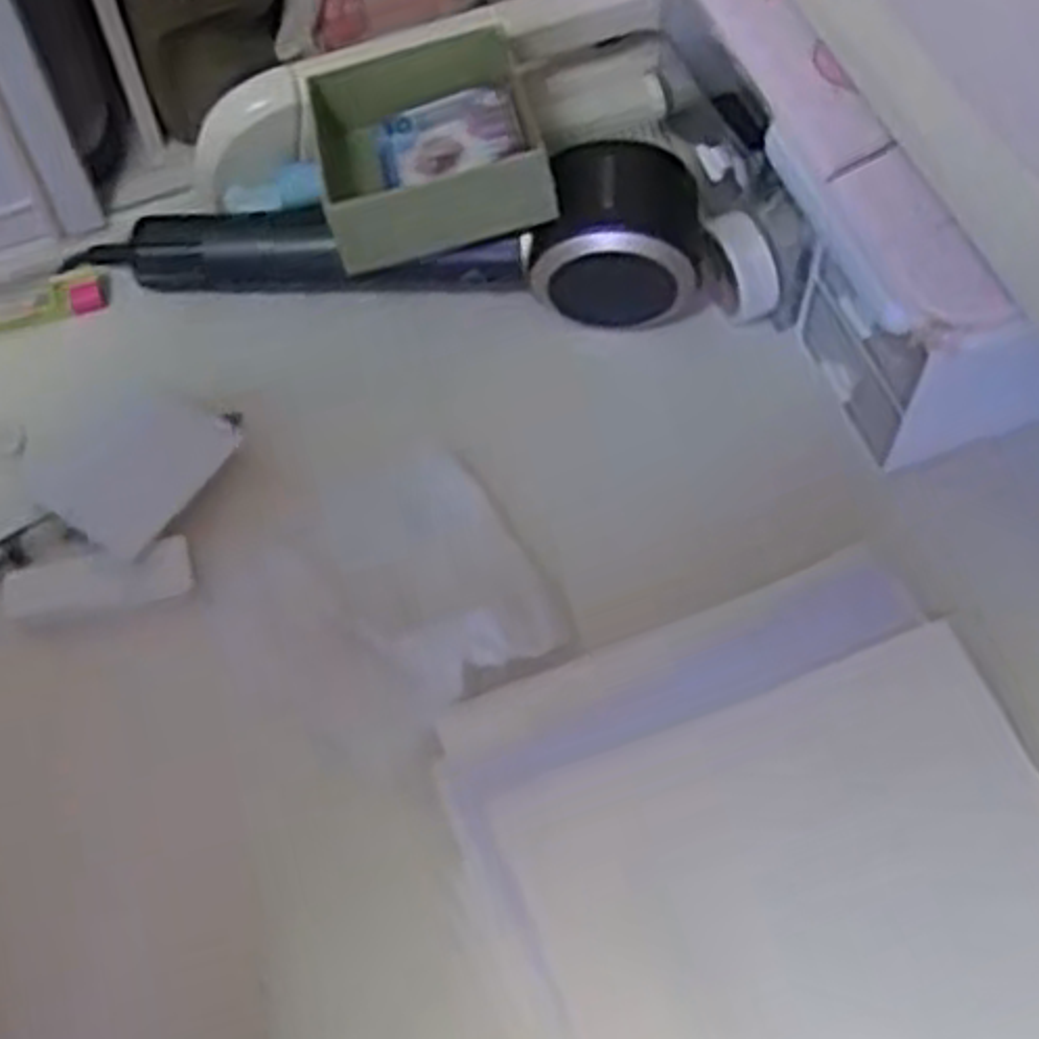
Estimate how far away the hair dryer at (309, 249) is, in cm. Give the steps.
Endpoints: (75, 257), (706, 257)
Actual size ≈ 29.3 cm
Apparent size = 706 - 75 = 631 px
Focal length ≈ 1410 px
Depth = focal length * actual size / apparent size = 1410 * 29.3 / 631 = 65.5 cm
